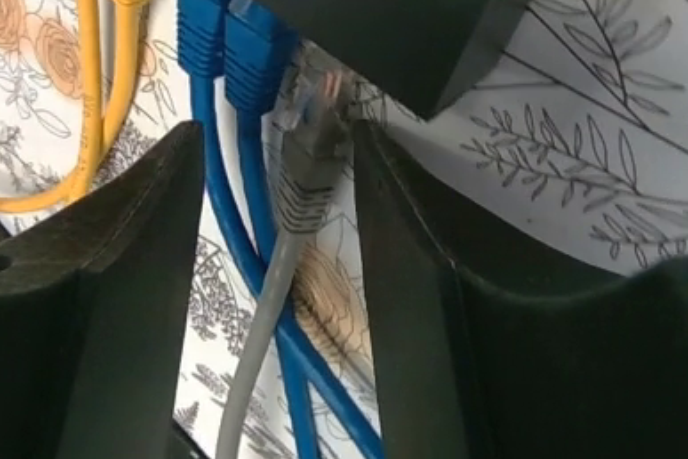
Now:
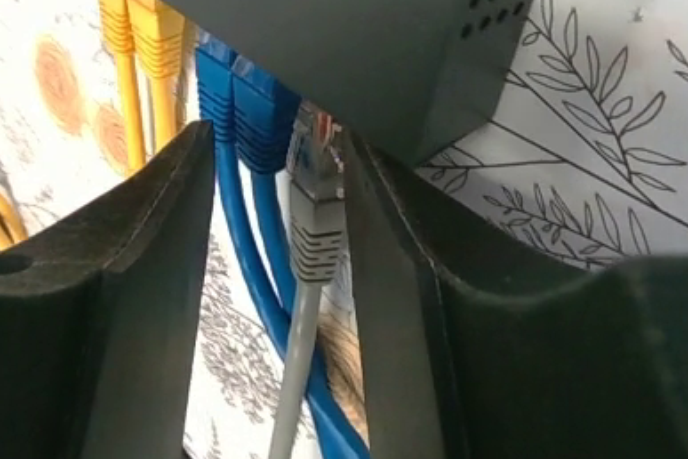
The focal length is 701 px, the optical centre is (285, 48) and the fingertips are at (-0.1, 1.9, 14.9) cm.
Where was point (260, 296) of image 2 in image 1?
[232, 233]
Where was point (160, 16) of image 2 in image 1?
out of view
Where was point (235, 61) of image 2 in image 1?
out of view
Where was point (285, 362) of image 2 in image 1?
[256, 297]
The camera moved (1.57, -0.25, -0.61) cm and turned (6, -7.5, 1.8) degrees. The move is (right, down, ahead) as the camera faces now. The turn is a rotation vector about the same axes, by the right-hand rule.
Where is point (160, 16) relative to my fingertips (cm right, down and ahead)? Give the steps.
Match in image 1: out of view, so can't triangulate
Estimated depth ≈ 17.0 cm
Right of the camera = (x - centre x) * depth / focal length = (160 - 285) * 17.0 / 701 = -3.0 cm
Down from the camera = (y - centre y) * depth / focal length = (16 - 48) * 17.0 / 701 = -0.8 cm
From the fingertips = (right, down, depth) - fingertips = (-3.0, -0.8, 17.0) - (-0.1, 1.9, 14.9) = (-2.9, -2.7, 2.1) cm
Between the fingers? no
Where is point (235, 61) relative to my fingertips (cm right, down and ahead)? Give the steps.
Match in image 1: out of view, so can't triangulate
Estimated depth ≈ 15.2 cm
Right of the camera = (x - centre x) * depth / focal length = (235 - 285) * 15.2 / 701 = -1.1 cm
Down from the camera = (y - centre y) * depth / focal length = (61 - 48) * 15.2 / 701 = 0.3 cm
From the fingertips = (right, down, depth) - fingertips = (-1.1, 0.3, 15.2) - (-0.1, 1.9, 14.9) = (-1.0, -1.6, 0.3) cm
Between the fingers? maybe
